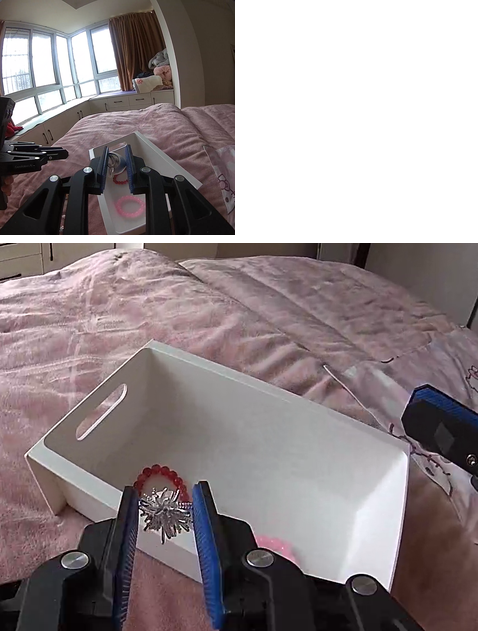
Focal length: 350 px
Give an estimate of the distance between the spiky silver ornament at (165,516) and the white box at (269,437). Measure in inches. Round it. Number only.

9

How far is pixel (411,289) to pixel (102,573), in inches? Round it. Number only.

100

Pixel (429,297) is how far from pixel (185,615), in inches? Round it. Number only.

94

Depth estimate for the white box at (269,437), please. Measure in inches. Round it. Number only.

14

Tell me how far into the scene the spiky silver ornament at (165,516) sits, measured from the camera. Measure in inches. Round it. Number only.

5

